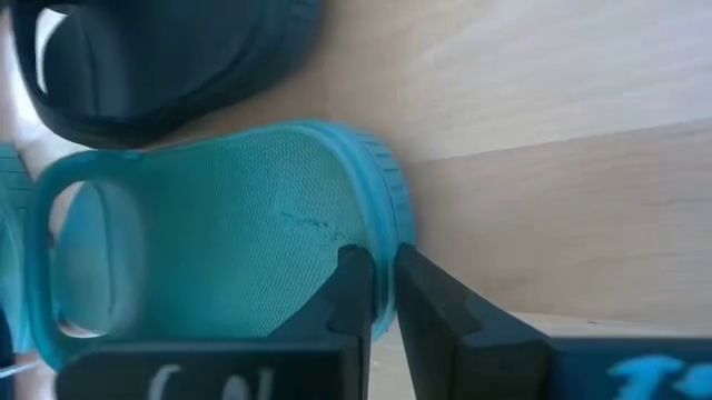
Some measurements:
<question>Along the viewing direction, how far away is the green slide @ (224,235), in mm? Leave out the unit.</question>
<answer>160</answer>
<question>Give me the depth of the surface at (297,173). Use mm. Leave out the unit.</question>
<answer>133</answer>
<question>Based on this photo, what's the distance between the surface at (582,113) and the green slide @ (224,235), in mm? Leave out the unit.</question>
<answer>140</answer>
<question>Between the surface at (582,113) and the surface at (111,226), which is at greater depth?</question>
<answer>surface at (111,226)</answer>
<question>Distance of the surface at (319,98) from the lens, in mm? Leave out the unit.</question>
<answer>148</answer>
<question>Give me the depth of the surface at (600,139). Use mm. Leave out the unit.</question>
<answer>94</answer>
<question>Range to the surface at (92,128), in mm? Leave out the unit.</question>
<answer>190</answer>
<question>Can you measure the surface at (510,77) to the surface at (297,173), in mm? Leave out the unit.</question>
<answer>76</answer>
